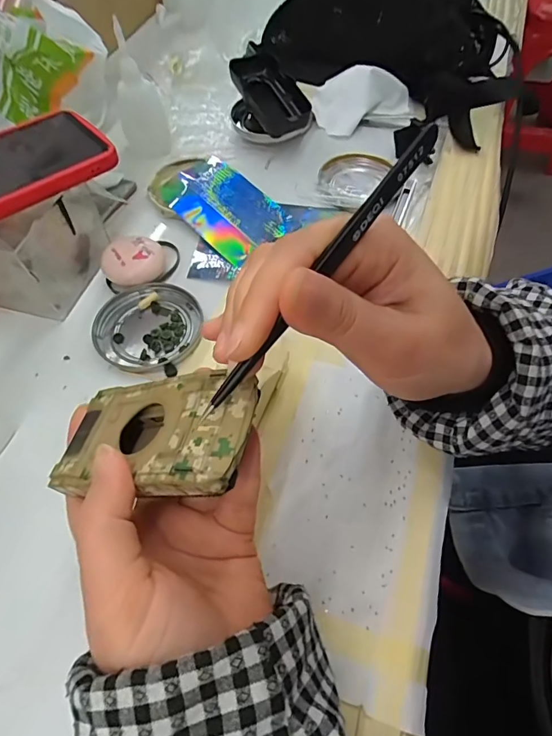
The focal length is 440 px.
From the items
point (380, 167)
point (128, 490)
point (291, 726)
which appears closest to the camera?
point (291, 726)

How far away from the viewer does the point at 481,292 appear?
21.3cm

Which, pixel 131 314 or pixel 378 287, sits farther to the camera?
pixel 131 314

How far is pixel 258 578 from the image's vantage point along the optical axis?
19.2 cm

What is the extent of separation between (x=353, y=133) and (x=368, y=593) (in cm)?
44.8

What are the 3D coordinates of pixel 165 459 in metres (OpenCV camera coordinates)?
(-0.040, 0.034, 0.164)

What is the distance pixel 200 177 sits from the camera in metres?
0.422

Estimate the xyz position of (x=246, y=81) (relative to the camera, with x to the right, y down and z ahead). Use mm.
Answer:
(-30, -307, 480)

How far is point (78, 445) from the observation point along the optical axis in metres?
0.200

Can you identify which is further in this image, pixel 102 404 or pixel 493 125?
pixel 493 125

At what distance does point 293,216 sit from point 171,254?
115 mm

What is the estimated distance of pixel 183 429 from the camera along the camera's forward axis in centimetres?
16.9

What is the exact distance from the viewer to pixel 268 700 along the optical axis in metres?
0.133

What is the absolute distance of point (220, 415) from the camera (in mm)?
167

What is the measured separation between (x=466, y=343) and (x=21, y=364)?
0.306 metres

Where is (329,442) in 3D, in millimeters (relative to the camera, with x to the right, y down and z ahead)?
(36, 50, 287)

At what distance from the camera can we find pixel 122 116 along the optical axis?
440mm

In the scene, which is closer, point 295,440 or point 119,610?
point 119,610

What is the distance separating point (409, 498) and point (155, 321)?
0.738 feet

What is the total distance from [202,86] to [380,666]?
591mm

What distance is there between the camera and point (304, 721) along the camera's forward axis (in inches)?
5.45

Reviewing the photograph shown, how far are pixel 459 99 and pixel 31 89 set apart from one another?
42.3 centimetres

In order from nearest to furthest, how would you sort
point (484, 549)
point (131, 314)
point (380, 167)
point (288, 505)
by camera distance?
point (288, 505) → point (131, 314) → point (484, 549) → point (380, 167)
